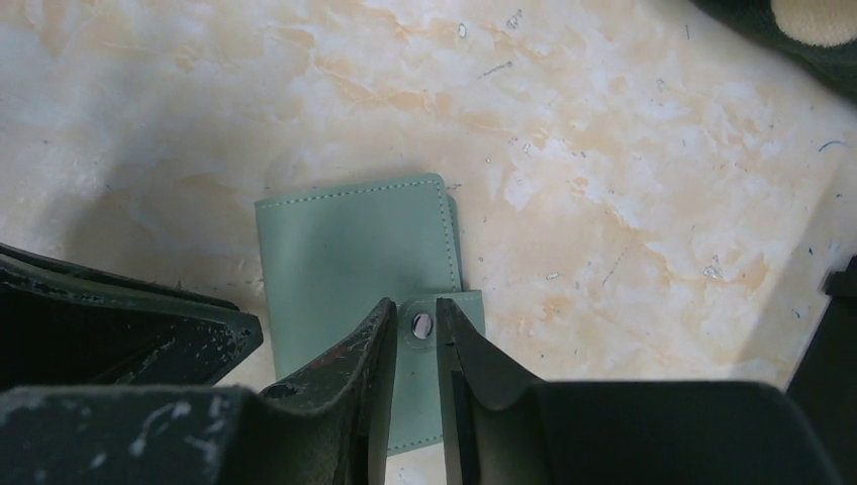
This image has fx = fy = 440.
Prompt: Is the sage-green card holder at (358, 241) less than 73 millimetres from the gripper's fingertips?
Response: yes

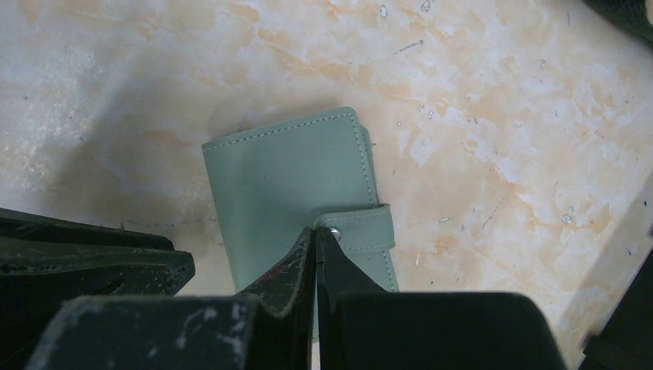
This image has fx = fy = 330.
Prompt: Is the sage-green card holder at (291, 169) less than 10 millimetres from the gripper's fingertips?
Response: no

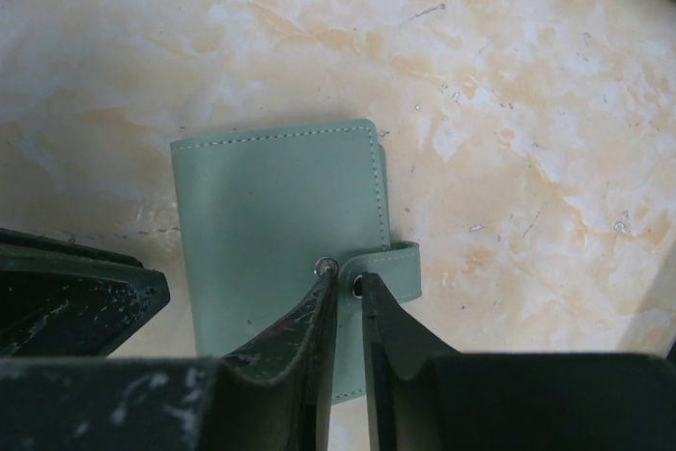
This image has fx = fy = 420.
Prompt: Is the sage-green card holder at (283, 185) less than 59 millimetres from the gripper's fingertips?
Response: yes

